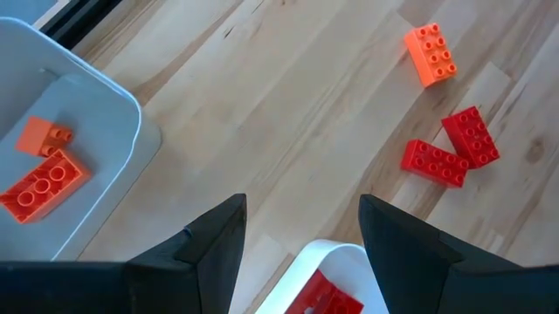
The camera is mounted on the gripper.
Seen from the camera, is the motion right or left when the hand shifts sideways from where the orange brick at (x=61, y=174) is to where the orange block at (x=425, y=42) is?
1. left
2. right
2

If a pan meant to centre the orange block at (x=425, y=42) went the wrong way, which edge of the view would the orange block at (x=425, y=42) drift toward, left or right?
1. right
2. left
1

If the orange brick at (x=61, y=174) were packed so it is in the same image column as the red block at (x=465, y=126), would that mean pushing it left?
1. no
2. yes
1

